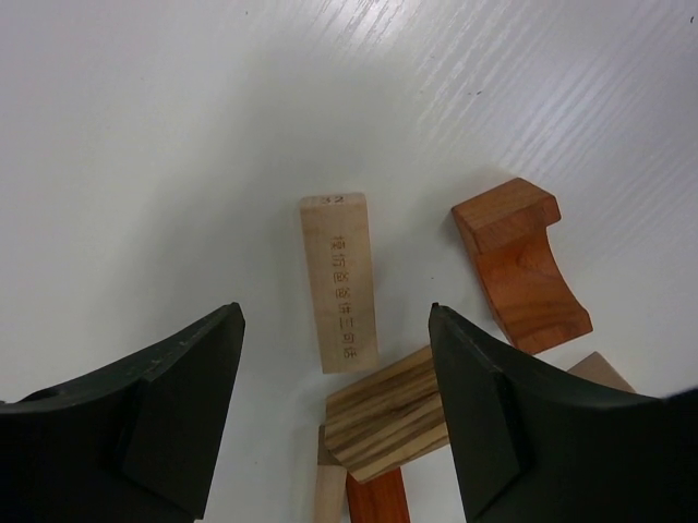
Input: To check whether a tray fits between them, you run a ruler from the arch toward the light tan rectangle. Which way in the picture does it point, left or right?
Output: left
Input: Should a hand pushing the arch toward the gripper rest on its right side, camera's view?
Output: yes
